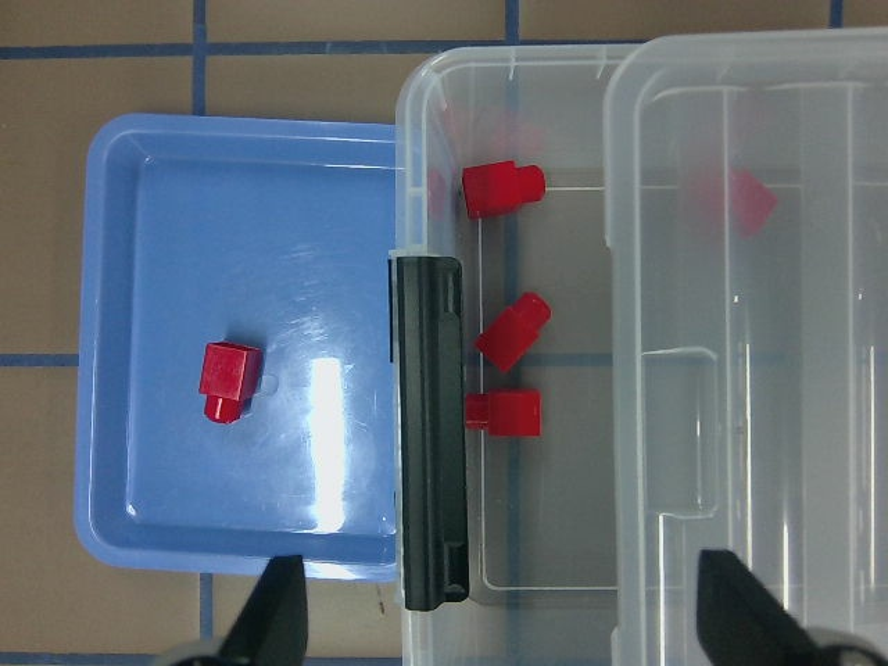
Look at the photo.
Which way must you shift to be aligned with the red block at 232,366: left or right?
Left
camera to the red block at 232,366 distance pls
Round it.
46 cm
